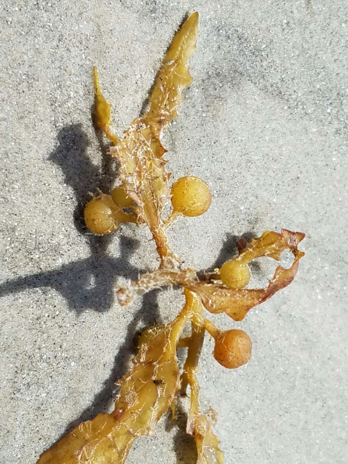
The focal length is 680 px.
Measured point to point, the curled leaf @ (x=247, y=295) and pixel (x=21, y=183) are 3.7 centimetres apart.
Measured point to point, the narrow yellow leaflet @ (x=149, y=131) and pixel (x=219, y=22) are 2.7 centimetres apart.
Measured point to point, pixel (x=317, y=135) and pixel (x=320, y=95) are 0.7 centimetres apart.
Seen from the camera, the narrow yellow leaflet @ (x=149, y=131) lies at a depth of 10.0 centimetres.
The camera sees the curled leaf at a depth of 10.0 centimetres.
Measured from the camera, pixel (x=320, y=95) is 11.9 centimetres away.
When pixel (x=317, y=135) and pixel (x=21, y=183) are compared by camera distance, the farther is pixel (x=317, y=135).
